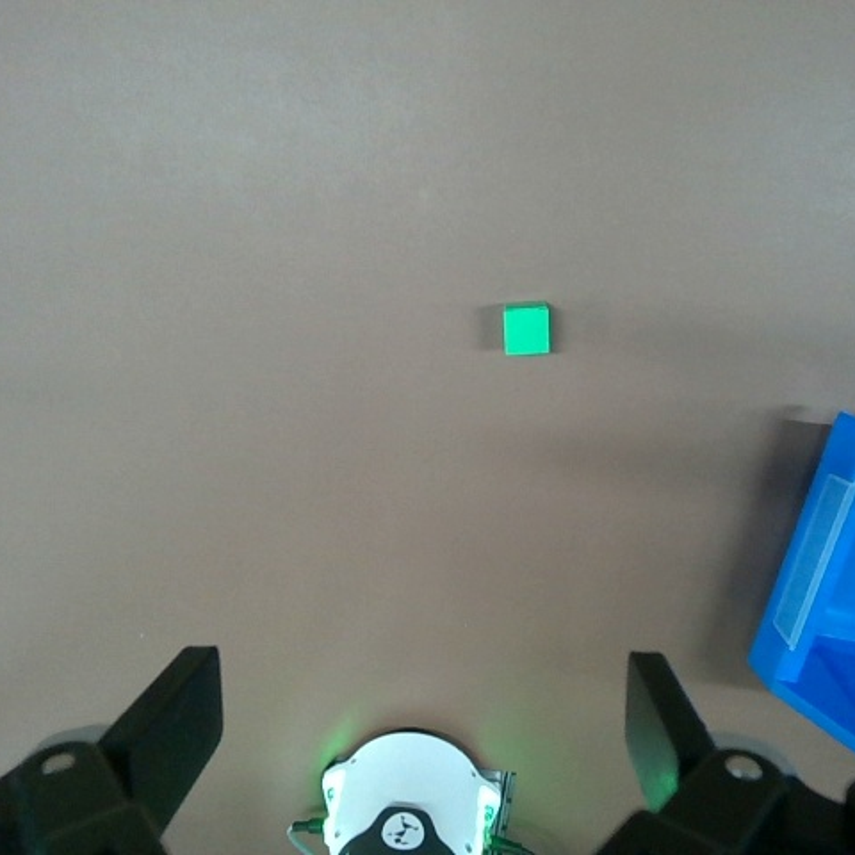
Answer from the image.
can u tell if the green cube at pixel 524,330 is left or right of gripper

Right

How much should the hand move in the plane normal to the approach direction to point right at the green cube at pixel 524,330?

2.1 inches to the right, then 4.3 inches up

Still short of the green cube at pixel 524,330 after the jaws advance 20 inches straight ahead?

No

